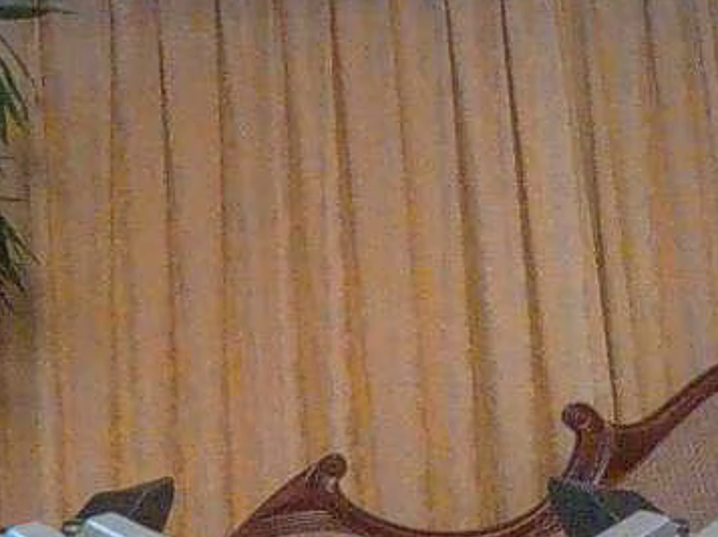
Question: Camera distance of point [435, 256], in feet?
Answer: 7.6 feet, roughly.

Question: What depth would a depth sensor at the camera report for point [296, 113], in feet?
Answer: Around 7.8 feet.

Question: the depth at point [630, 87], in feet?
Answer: Looks like 7.9 feet.

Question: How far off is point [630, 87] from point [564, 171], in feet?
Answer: Estimated: 1.2 feet.

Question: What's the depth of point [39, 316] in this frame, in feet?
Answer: I'd say 7.5 feet.

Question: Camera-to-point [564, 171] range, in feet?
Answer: Maybe 7.6 feet.

